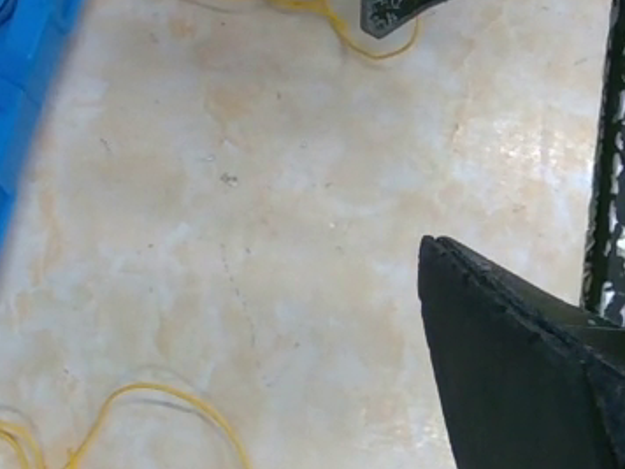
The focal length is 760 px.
Check whether the distance from the camera to the spot at column 397, row 90 is below 600mm. (Y/N)
Answer: Y.
Not the pixel distance, the real one: how far is the spot at column 606, row 185 from the spot at column 129, row 411? Measure in millimeters. Just the number.
Answer: 242
The spot at column 265, row 350 is how far from the spot at column 16, row 313? Measure in millimeters. Just the number.
Answer: 119
What's the spatial distance between the spot at column 397, row 90 and the spot at column 355, row 390? Measure in millimeters. Just the number.
Answer: 144
Please report the distance between the lens and the spot at column 230, row 199. Measure in millimeters. Just the number.
Answer: 364
Estimate how far from the lens the spot at column 606, row 185 is. Measure in millimeters. Just the number.
Answer: 372
From where this photo was taken, how far away is the spot at column 129, row 411? Measure in millimeters. Just the number.
Answer: 344
